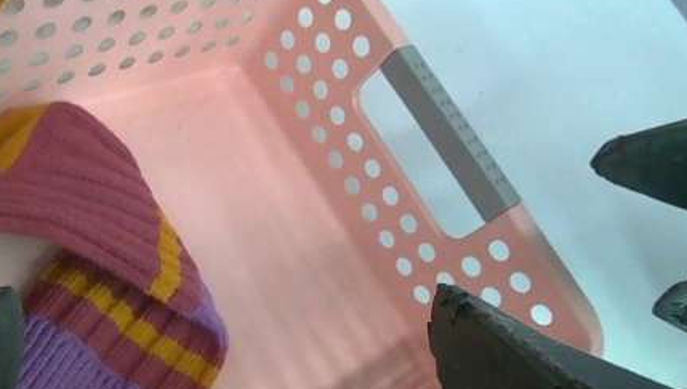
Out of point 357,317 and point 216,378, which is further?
point 357,317

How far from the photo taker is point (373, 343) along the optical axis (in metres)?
0.321

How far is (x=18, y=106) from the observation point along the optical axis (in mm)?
259

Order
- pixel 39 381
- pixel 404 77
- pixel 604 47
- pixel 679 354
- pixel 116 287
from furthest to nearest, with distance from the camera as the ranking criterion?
pixel 604 47, pixel 679 354, pixel 404 77, pixel 116 287, pixel 39 381

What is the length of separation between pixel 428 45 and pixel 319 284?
20.3 centimetres

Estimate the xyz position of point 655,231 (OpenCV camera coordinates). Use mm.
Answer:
(203, 25, 492)

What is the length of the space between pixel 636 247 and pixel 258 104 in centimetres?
27.0

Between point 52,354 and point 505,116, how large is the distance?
0.330 meters

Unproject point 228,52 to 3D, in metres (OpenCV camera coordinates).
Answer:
(-0.055, -0.067, 0.322)

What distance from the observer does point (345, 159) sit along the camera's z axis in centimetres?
32.9

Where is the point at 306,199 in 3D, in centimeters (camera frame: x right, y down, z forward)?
(-1.9, 0.3, 33.9)

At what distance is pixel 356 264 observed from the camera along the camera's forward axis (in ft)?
1.102

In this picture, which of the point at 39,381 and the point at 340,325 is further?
the point at 340,325

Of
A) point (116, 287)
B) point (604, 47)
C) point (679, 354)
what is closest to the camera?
point (116, 287)

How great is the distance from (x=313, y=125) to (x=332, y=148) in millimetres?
14

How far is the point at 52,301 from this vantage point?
0.233 meters

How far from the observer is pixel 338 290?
12.75 inches

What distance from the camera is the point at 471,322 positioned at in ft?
0.424

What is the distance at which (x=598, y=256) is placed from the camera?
444 millimetres

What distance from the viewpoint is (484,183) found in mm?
288

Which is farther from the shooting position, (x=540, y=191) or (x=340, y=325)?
(x=540, y=191)

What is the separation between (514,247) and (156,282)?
0.468 feet

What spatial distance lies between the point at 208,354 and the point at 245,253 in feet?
0.193
